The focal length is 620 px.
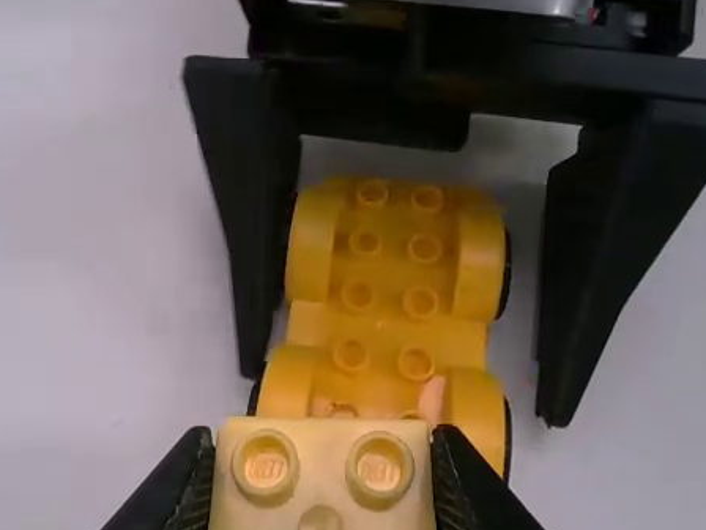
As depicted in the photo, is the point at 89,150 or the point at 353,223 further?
the point at 89,150

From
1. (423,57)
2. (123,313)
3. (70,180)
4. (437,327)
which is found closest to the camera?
(423,57)

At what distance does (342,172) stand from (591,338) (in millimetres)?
96

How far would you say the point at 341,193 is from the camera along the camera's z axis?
17.0cm

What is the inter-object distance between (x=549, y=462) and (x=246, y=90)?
0.401ft

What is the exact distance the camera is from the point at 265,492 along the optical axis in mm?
85

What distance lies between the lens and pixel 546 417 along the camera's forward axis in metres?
0.157

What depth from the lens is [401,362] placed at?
153 mm

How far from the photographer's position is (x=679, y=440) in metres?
0.171

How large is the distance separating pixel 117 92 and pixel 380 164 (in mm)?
102

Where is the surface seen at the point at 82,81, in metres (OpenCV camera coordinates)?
(-0.102, -0.069, 0.222)

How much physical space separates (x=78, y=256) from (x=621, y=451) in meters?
0.168

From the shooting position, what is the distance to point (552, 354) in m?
0.157

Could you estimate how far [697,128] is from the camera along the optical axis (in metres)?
0.129

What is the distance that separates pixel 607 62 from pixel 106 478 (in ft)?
0.517

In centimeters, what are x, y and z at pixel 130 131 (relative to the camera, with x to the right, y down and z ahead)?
(-7.9, -4.7, 21.2)

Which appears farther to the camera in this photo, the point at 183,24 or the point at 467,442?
the point at 183,24

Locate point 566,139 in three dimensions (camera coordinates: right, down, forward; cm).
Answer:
(7.3, -4.3, 21.5)

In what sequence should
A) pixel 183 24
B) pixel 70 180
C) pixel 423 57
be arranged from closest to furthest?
pixel 423 57 → pixel 70 180 → pixel 183 24

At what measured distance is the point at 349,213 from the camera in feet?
0.560

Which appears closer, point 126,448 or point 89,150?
point 126,448

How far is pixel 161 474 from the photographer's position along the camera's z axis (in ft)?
0.246

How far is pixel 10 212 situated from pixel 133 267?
4.9 cm
